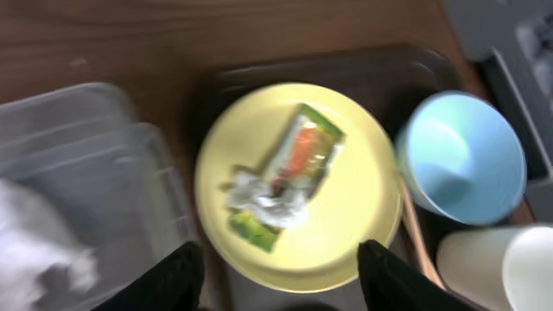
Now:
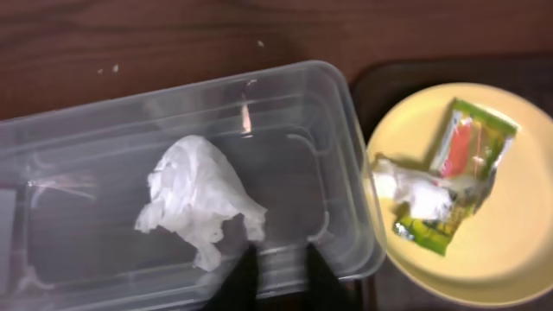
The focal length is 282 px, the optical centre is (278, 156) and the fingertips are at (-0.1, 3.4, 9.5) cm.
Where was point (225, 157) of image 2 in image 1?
[41, 197]
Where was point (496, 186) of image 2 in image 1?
[327, 183]
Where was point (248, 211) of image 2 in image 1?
[66, 256]
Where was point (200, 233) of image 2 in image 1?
[8, 296]
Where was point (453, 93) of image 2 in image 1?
[288, 94]
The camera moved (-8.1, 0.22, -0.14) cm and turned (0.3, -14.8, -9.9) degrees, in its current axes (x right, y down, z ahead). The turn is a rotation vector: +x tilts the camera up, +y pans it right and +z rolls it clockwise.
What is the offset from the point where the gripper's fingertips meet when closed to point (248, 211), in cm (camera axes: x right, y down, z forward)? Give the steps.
Same point in image 1: (66, 256)
Lens distortion: small
Without the rotation = (66, 256) rotated by (-0.3, 14.8, 9.9) degrees = (151, 216)
Shift in x = 151 - 248 = -97 px
Pixels from centre = 151 - 278 = -127 px
Depth = (focal length * move right - pixels from centre * move ahead) / shift = (282 * (-8.1) - (-127) * (-0.14)) / (-97) = (-2284.2 - 17.78) / (-97) = -2301.98 / (-97) = 23.7 cm
Right of the camera = (x - centre x) * depth / focal length = (248 - 278) * 23.7 / 282 = -2.5 cm
Down from the camera = (y - centre y) * depth / focal length = (211 - 156) * 23.7 / 282 = 4.6 cm
Offset = (right, down, depth) - fingertips = (-2.5, 4.6, 23.7) - (-0.1, 3.4, 9.5) = (-2.4, 1.2, 14.2) cm
Is that point where the fingertips would close? no
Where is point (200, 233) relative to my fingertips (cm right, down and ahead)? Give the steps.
Same point in image 1: (8, 296)
Lens distortion: small
Without the rotation = (8, 296) rotated by (-0.3, 14.8, 9.9) degrees = (106, 238)
Shift in x = 106 - 200 = -94 px
Pixels from centre = 106 - 278 = -172 px
Depth = (focal length * move right - pixels from centre * move ahead) / shift = (282 * (-8.1) - (-172) * (-0.14)) / (-94) = (-2284.2 - 24.08) / (-94) = -2308.28 / (-94) = 24.6 cm
Right of the camera: about -6.9 cm
Down from the camera: about 6.8 cm
Offset = (right, down, depth) - fingertips = (-6.9, 6.8, 24.6) - (-0.1, 3.4, 9.5) = (-6.8, 3.4, 15.1) cm
Is that point where the fingertips would close? no
